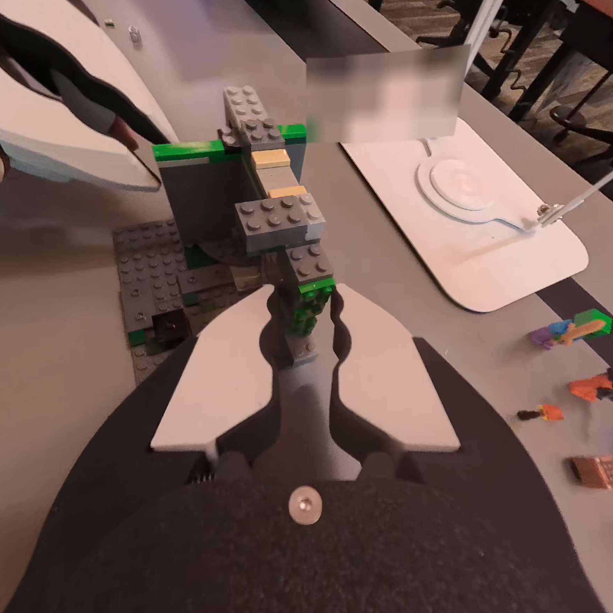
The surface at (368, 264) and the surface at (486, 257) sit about 10 cm from each other.
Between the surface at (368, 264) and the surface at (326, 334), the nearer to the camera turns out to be the surface at (326, 334).
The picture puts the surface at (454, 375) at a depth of 8 cm.
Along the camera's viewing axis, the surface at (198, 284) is 17 cm out.
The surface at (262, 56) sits 32 cm from the camera.
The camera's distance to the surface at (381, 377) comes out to 8 cm.
